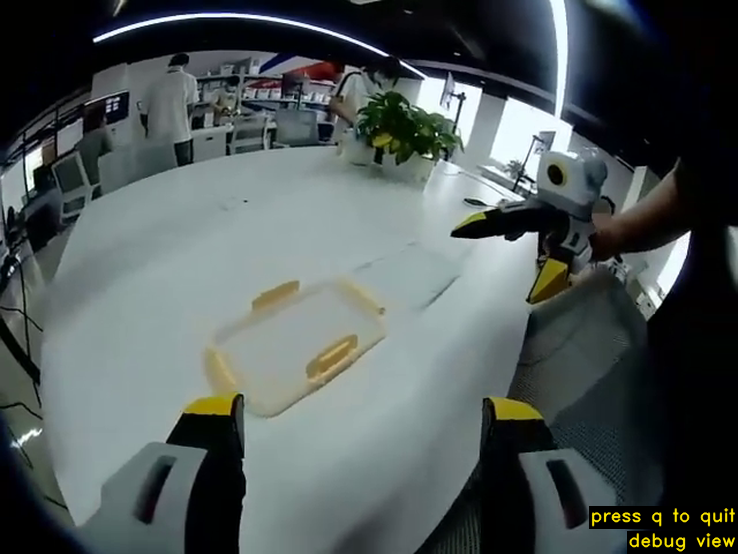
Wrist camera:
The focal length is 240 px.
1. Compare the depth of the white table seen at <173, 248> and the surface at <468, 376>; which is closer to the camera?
The surface at <468, 376>.
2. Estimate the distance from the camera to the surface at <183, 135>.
151.2 cm.
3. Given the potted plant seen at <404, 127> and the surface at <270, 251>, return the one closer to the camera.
The surface at <270, 251>.
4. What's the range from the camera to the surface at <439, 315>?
31.8 cm.
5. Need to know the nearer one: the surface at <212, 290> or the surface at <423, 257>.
The surface at <212, 290>.
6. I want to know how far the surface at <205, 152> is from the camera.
223.9 cm.
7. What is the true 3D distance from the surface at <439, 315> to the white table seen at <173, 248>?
43.6 cm.
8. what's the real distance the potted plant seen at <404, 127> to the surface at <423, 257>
54.2 cm.
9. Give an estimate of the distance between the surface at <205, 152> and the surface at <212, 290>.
315.7 cm.
